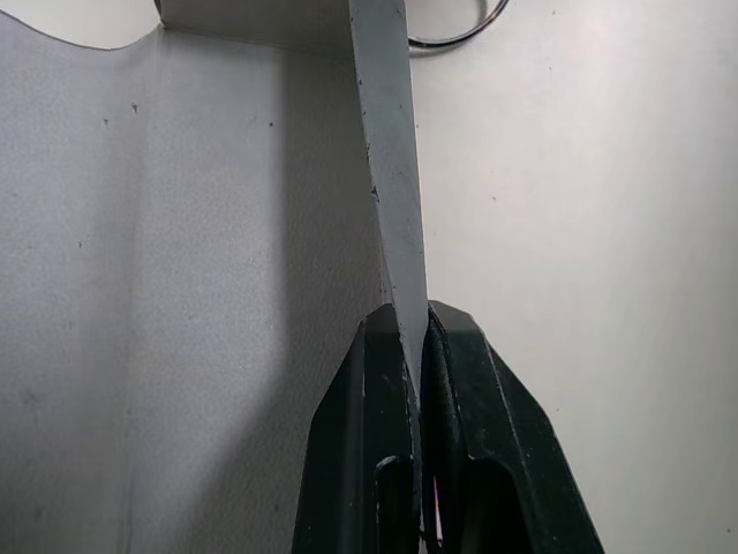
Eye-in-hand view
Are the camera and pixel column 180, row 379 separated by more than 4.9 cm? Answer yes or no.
yes
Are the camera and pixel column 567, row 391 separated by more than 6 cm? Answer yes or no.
yes
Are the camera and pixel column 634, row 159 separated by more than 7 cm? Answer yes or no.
yes
